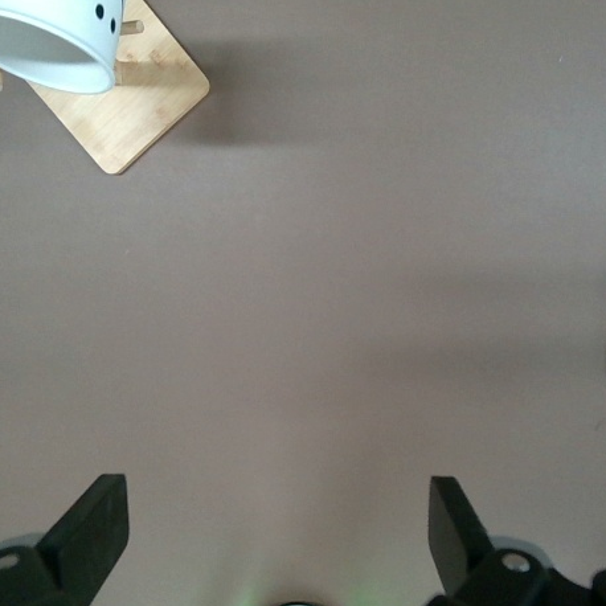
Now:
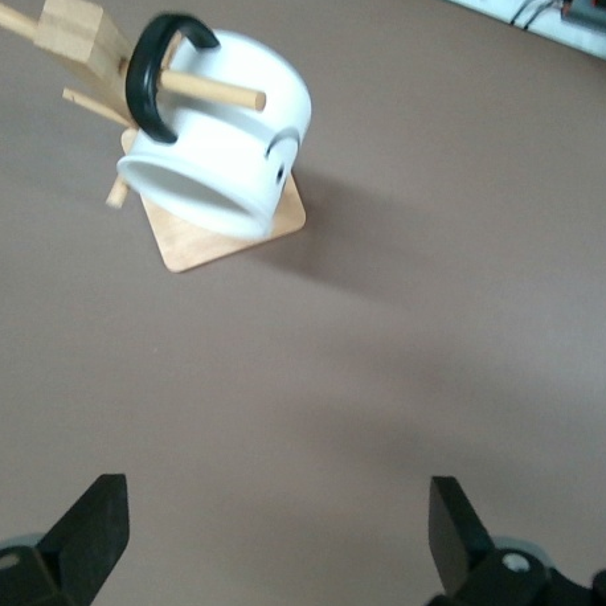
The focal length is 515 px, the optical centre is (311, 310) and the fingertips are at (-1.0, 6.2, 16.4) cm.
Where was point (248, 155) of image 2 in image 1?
out of view
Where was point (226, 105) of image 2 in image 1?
out of view
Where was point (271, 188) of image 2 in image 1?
[95, 23]
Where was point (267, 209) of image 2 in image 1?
[104, 48]
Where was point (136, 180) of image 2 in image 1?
out of view
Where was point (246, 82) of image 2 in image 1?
out of view
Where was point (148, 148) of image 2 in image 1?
out of view
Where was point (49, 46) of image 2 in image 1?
out of view
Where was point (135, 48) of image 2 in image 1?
out of view
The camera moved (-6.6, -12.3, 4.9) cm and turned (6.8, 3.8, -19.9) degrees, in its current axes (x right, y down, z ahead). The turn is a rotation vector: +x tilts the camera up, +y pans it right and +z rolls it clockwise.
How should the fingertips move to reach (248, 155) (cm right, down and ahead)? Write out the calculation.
In image 1: out of view, so can't triangulate
Estimated depth ≈ 27.1 cm
Right of the camera = (x - centre x) * depth / focal length = (248 - 311) * 27.1 / 515 = -3.3 cm
Down from the camera = (y - centre y) * depth / focal length = (155 - 310) * 27.1 / 515 = -8.2 cm
From the fingertips = (right, down, depth) - fingertips = (-3.3, -8.2, 27.1) - (-1.0, 6.2, 16.4) = (-2.3, -14.4, 10.7) cm
Between the fingers? no
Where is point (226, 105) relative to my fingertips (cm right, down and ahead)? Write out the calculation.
In image 1: out of view, so can't triangulate
Estimated depth ≈ 26.3 cm
Right of the camera = (x - centre x) * depth / focal length = (226 - 311) * 26.3 / 515 = -4.3 cm
Down from the camera = (y - centre y) * depth / focal length = (105 - 310) * 26.3 / 515 = -10.5 cm
From the fingertips = (right, down, depth) - fingertips = (-4.3, -10.5, 26.3) - (-1.0, 6.2, 16.4) = (-3.3, -16.7, 9.9) cm
Between the fingers? no
